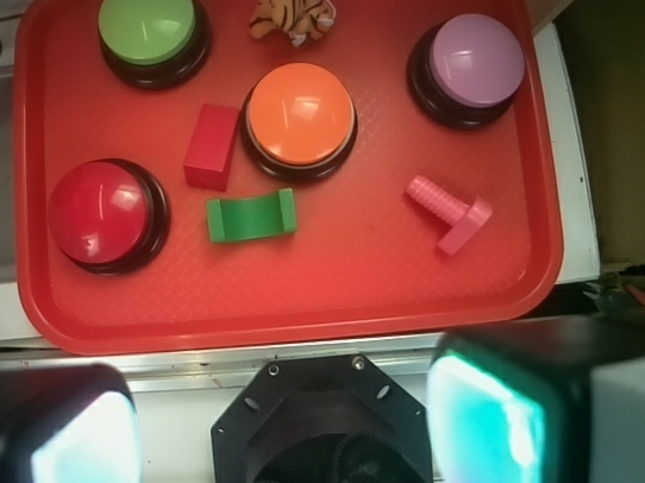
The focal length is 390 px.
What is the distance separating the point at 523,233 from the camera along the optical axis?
1.038ft

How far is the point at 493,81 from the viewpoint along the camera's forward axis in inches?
11.50

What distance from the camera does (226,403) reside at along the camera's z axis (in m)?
0.281

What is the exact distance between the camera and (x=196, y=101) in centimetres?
30.0

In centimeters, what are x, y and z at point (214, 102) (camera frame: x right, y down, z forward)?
(-8.4, -10.9, 30.1)

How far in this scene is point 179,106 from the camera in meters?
0.299

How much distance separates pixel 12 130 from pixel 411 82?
1.056 feet

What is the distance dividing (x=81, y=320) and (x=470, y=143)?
1.085 ft

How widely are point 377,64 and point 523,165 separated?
141mm

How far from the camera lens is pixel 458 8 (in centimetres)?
32.9

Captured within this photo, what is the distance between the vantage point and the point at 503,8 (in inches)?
12.92

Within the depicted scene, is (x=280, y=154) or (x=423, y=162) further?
(x=423, y=162)

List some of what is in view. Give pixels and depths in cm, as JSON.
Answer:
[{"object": "red block", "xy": [212, 145], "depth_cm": 28.5}]

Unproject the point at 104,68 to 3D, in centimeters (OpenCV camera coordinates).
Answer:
(-17.4, -14.0, 29.5)

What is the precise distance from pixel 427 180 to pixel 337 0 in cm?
16.7

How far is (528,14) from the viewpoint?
32.5cm
